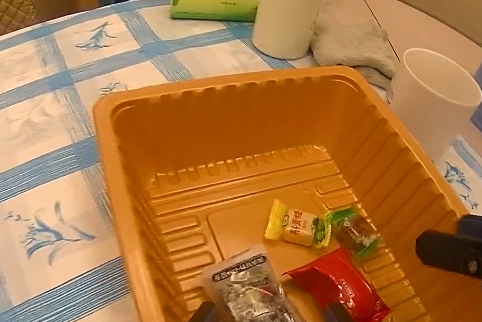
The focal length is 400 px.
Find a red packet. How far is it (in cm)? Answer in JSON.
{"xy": [330, 277], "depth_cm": 23.8}
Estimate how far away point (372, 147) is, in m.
0.30
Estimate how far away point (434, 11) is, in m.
1.02
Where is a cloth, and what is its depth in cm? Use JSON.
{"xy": [362, 47], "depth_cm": 43.0}
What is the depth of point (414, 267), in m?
0.28
